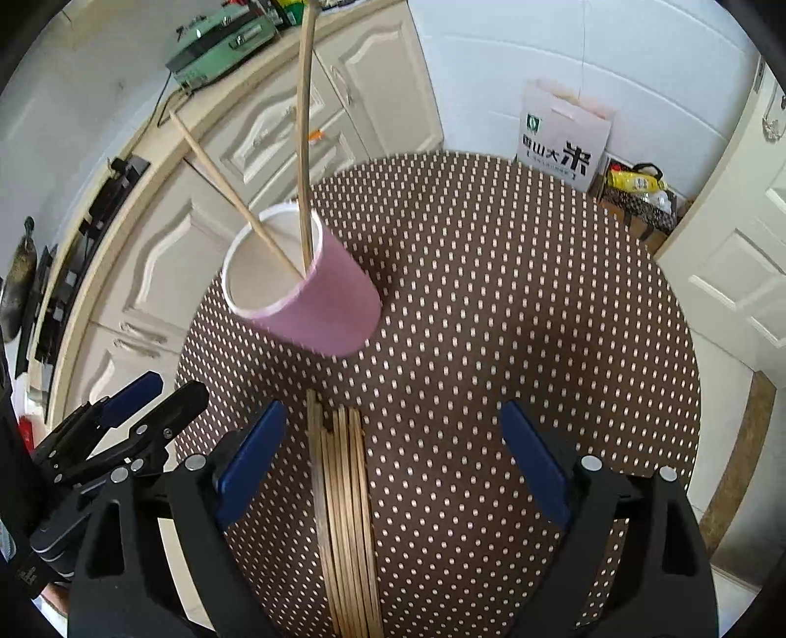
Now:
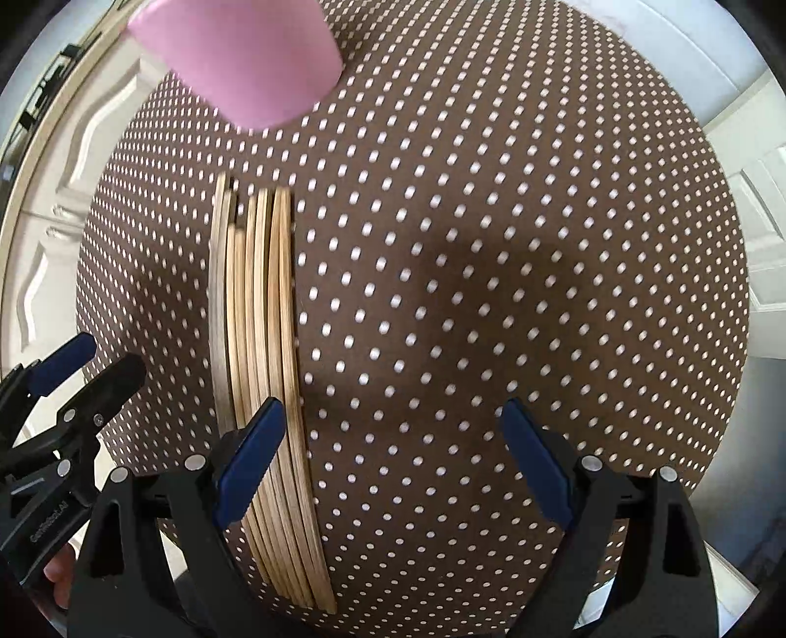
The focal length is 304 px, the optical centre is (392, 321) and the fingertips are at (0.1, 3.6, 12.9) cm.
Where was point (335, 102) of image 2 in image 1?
[384, 327]
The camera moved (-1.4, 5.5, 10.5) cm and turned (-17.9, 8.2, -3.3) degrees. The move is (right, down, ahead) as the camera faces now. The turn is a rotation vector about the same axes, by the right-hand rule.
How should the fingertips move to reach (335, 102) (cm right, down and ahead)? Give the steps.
Same point in image 1: (384, 327)
Lens distortion: too large to triangulate
Depth by eye ~ 12.6 cm
Right of the camera ~ -3.0 cm
Down from the camera ~ -11.4 cm
From the fingertips = (right, down, depth) - fingertips = (-3.0, -11.4, 12.6) - (0.1, 3.6, 12.9) = (-3.1, -15.0, -0.3) cm
Between the fingers? no
